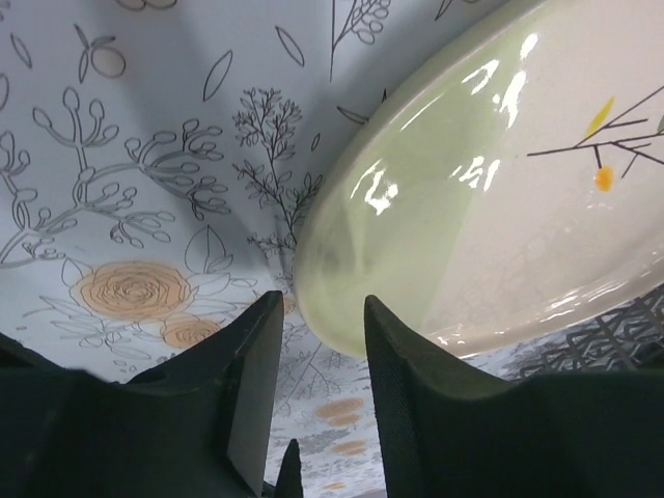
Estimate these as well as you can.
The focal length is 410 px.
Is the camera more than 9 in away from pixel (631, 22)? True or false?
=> False
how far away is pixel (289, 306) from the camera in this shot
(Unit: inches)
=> 7.2 in
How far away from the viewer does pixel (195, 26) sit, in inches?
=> 3.4 in
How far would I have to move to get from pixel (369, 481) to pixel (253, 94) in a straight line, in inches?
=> 28.8 in
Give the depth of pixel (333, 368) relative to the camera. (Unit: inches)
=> 10.0 in
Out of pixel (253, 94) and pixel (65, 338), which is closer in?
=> Pixel (253, 94)
